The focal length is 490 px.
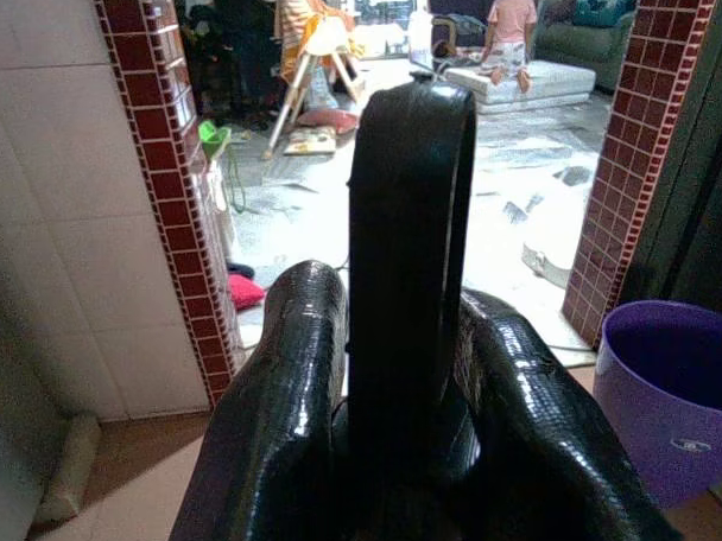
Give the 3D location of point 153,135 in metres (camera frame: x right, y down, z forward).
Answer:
(-0.332, -0.216, 0.769)

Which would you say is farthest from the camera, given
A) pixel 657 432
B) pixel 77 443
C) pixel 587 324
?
pixel 587 324

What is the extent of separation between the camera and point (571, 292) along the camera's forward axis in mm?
1296

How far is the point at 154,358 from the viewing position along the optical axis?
1.009m

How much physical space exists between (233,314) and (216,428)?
107.8 centimetres

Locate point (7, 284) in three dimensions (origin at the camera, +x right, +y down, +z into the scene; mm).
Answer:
(-652, 25, 884)

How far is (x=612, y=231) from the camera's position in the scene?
111.1cm

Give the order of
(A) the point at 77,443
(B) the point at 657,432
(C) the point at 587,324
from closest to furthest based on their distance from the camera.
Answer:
(B) the point at 657,432, (A) the point at 77,443, (C) the point at 587,324

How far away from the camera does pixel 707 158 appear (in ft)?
3.192

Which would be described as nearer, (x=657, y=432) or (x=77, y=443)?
(x=657, y=432)

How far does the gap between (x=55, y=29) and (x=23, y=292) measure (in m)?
0.482

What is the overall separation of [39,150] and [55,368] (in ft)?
1.533

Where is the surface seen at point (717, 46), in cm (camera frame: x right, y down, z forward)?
(63.7, -39.9, 86.7)

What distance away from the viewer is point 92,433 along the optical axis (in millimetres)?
1010

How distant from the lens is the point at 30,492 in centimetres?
82.3

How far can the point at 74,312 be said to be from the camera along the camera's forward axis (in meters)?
0.930

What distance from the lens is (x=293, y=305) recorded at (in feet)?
0.250

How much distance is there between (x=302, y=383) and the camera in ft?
0.198

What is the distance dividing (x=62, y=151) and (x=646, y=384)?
98.9cm

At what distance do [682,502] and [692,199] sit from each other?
1.963 feet

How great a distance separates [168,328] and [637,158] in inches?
40.64

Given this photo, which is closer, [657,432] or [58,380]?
[657,432]

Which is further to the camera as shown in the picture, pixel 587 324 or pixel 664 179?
pixel 587 324
